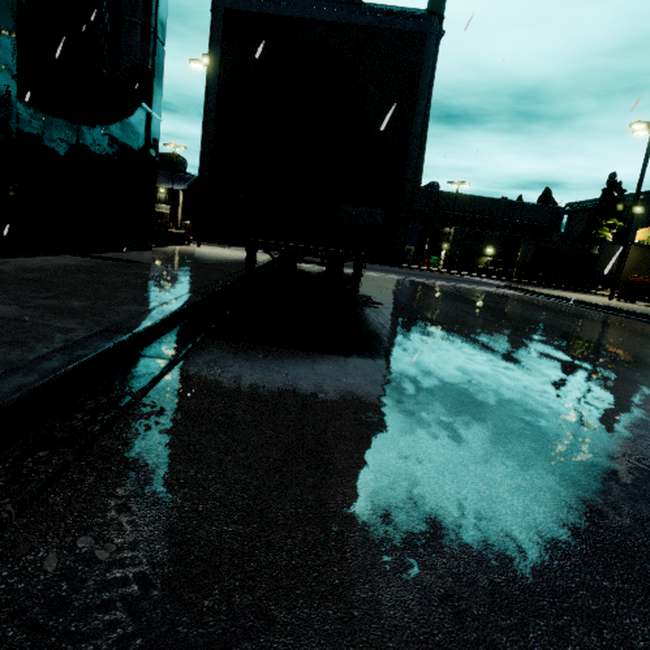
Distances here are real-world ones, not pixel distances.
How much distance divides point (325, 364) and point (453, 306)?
9.08m

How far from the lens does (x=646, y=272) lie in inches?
1200

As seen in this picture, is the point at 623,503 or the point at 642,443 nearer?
the point at 623,503

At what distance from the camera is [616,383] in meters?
5.93

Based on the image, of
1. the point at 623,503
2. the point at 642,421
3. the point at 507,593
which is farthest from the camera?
the point at 642,421

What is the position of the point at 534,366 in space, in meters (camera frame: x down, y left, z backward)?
(0.60, -3.04, -6.25)

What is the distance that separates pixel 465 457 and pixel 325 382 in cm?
158

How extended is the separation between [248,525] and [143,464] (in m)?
0.77

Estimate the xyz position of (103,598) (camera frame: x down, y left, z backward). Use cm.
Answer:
(99, 80, -148)

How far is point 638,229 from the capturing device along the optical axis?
49.3 metres

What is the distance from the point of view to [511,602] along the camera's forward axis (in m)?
1.79

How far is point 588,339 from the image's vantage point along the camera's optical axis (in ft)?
32.4

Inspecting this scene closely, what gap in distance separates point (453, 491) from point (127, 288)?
228 inches

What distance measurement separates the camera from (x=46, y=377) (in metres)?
2.60

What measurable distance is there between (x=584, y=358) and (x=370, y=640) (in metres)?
7.30

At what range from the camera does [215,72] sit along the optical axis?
4.74m

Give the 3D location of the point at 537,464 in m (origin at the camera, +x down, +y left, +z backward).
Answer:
(1.00, -1.52, -3.10)

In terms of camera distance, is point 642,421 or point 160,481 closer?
point 160,481

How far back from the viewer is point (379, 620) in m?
1.59

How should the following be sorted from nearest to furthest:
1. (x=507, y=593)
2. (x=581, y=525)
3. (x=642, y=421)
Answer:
(x=507, y=593) → (x=581, y=525) → (x=642, y=421)

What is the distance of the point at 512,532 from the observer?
7.42ft

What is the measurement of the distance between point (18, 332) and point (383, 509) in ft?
10.9
